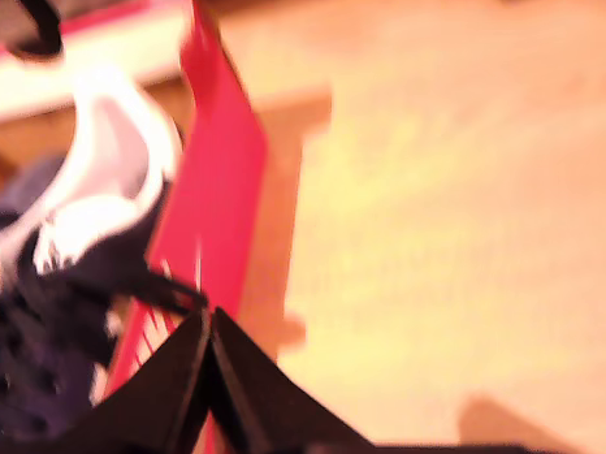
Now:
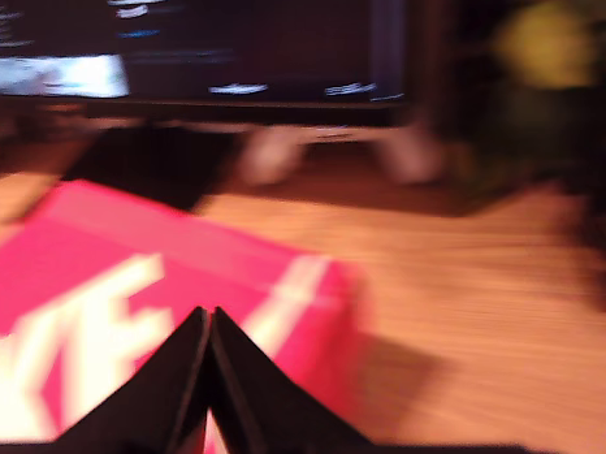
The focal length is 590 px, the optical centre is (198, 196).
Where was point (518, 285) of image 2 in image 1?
[415, 6]
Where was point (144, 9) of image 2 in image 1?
out of view
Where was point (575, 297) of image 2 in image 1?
out of view
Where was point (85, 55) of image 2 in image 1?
out of view
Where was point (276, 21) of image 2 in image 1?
out of view
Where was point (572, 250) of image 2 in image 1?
out of view
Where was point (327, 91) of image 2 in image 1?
out of view
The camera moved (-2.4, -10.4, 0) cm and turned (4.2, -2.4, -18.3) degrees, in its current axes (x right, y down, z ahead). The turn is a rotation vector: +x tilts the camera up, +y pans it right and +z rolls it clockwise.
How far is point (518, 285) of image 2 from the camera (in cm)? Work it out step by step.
In image 1: (415, 6)
Lens distortion: small
Without the rotation = (415, 6) rotated by (-4.2, 2.4, 18.3) degrees = (482, 130)
Parallax in y = 130 − 285 = -155 px
Pixels from centre = 130 − 196 = -66 px
Depth = (focal length × move down − pixels from centre × move ahead) ÷ parallax = (590 × (-10.4) − (-66) × 0) ÷ (-155) = (-6136 − 0) ÷ (-155) = -6136 ÷ (-155) = 39.6 cm
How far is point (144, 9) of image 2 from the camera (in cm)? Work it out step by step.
In image 1: out of view, so can't triangulate
Estimated depth ≈ 42.1 cm
